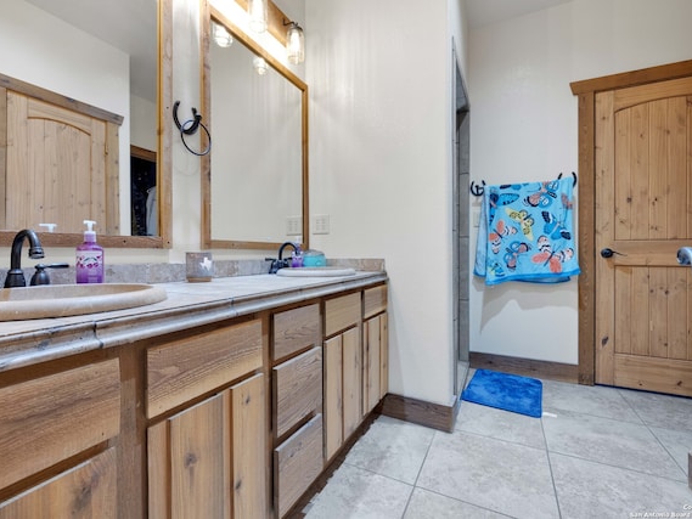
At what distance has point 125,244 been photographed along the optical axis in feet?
3.81

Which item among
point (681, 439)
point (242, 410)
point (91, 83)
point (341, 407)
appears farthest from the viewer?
point (681, 439)

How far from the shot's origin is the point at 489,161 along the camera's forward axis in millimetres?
2645

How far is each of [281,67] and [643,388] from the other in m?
3.09

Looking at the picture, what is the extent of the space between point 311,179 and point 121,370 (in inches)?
65.4

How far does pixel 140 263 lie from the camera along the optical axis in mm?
1196

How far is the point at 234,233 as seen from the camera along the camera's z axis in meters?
1.64

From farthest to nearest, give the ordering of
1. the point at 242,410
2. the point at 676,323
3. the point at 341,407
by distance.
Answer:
the point at 676,323 → the point at 341,407 → the point at 242,410

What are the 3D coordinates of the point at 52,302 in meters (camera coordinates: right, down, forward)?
(-0.49, 0.07, 0.56)

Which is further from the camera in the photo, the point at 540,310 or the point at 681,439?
the point at 540,310

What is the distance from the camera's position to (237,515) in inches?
34.1

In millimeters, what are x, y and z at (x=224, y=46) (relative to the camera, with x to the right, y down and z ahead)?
(-561, -981, 1541)

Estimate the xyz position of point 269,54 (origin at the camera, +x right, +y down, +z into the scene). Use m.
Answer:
(-0.42, -1.11, 1.81)

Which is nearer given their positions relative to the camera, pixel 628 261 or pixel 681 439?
pixel 681 439

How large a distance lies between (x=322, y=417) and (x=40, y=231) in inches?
42.7

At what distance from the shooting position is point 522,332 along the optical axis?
8.38ft

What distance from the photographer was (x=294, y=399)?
3.57 feet

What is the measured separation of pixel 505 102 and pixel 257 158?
2009 millimetres

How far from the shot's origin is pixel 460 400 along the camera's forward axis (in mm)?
2099

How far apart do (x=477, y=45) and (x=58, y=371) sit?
325 cm

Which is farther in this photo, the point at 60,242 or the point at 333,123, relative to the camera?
the point at 333,123

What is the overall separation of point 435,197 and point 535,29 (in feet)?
6.03

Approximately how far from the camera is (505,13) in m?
2.53
